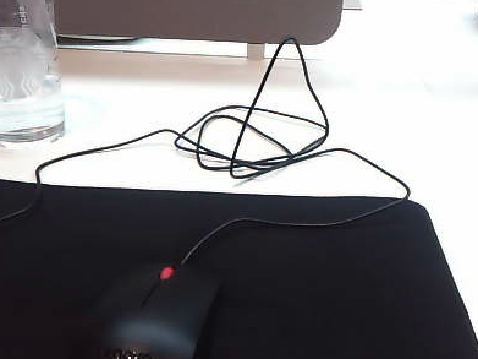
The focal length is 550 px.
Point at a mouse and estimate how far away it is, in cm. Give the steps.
Position in the image: (133, 343)
Endpoints: (85, 320), (193, 357)
Apparent size = sqrt((193 - 85)^2 + (357 - 320)^2) = 114 px
Real size ≈ 5.7 cm
Distance = focal length * real size / apparent size = 550 * 5.7 / 114 = 27.5 cm
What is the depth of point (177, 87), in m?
0.615
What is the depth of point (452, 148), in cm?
49.5
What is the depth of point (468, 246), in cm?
37.2
